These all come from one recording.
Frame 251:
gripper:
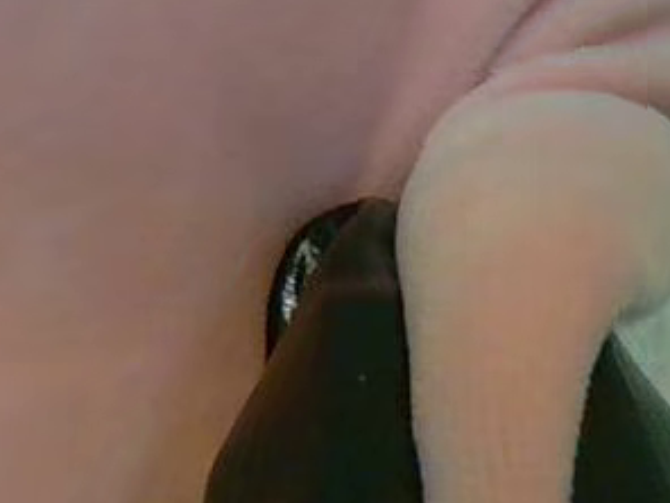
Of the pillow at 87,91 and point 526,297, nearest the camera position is point 526,297.
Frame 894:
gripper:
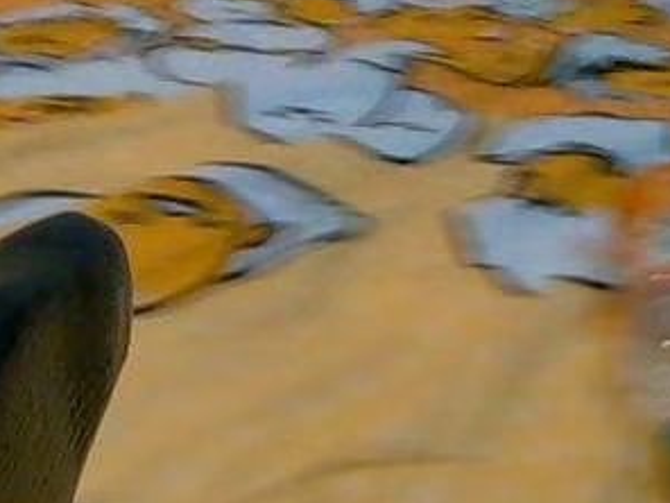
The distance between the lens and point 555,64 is 76.5 cm.
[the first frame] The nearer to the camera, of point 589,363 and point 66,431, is point 589,363.
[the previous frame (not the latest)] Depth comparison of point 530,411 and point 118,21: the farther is point 118,21.
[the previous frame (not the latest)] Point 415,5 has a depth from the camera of 10.2 cm.
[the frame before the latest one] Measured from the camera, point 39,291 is 9.6 cm away.
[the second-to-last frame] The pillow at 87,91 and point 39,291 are 2.1 cm apart.
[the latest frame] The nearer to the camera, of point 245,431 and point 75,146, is point 245,431.
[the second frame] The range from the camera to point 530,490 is 32.9 cm.
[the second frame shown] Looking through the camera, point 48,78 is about 67.9 cm away.
